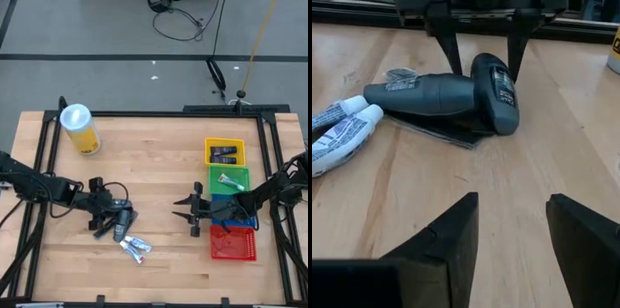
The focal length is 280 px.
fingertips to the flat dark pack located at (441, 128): 17 cm
